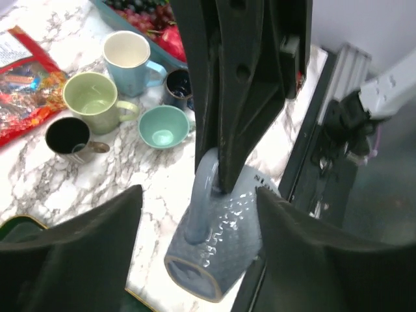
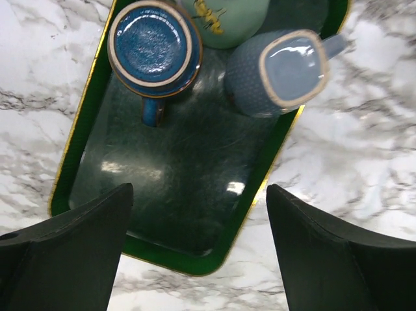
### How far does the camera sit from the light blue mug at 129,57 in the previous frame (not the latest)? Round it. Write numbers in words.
Fifty centimetres

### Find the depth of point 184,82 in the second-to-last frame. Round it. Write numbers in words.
Fifty-two centimetres

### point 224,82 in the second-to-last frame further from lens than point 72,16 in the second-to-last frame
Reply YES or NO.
NO

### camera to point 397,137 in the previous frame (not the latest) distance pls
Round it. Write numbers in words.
Sixty-six centimetres

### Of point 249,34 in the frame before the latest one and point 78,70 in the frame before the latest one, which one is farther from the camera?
Point 78,70 in the frame before the latest one

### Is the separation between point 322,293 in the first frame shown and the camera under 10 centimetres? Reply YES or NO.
YES

